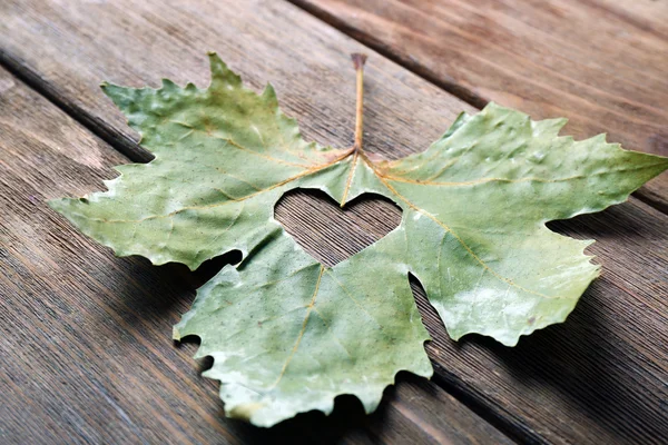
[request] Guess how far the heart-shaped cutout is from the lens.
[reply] about 28.4cm
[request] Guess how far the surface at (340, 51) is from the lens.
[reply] about 33.2cm
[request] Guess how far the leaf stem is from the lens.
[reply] about 31.4cm
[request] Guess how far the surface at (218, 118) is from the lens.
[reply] about 28.6cm
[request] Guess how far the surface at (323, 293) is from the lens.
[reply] about 25.8cm
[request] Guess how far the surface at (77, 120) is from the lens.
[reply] about 30.5cm
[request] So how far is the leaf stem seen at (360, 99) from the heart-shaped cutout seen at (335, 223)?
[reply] about 5.1cm
